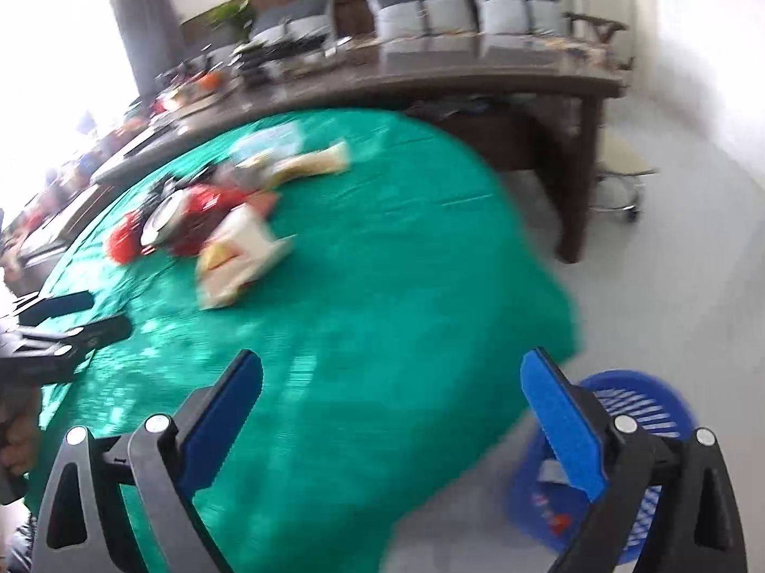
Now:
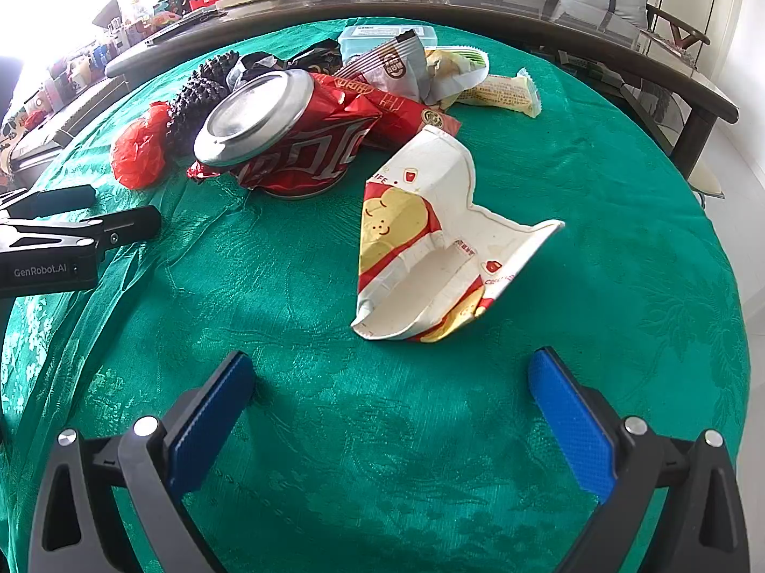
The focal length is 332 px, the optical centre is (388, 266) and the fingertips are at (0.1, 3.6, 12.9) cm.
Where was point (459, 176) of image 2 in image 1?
[250, 227]
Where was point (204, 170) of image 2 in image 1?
[152, 247]
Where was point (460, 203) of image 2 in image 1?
[253, 240]
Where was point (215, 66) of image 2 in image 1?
[160, 184]
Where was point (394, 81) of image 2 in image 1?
[239, 181]
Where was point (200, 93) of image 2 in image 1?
[151, 205]
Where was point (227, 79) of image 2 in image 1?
[163, 193]
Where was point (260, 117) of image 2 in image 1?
[169, 217]
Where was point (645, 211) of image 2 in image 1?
[402, 211]
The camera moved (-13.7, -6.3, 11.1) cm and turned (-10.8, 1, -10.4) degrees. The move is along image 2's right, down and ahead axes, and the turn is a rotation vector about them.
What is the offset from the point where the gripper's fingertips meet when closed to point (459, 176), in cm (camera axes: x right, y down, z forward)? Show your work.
In image 1: (250, 227)
Lens distortion: too large to triangulate
Depth ≈ 13.1 cm
Right of the camera ≈ 2.9 cm
Down from the camera ≈ -3.7 cm
From the fingertips = (right, down, depth) - fingertips = (2.9, -3.7, 13.1) - (0.1, 3.6, 12.9) = (2.8, -7.3, 0.2) cm
Is that point where the fingertips would close? no
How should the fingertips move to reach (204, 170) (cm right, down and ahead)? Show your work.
In image 1: (152, 247)
Lens distortion: too large to triangulate
Depth ≈ 13.8 cm
Right of the camera ≈ -8.9 cm
Down from the camera ≈ -4.7 cm
From the fingertips = (right, down, depth) - fingertips = (-8.9, -4.7, 13.8) - (0.1, 3.6, 12.9) = (-9.0, -8.3, 0.9) cm
Is that point where the fingertips would close? no
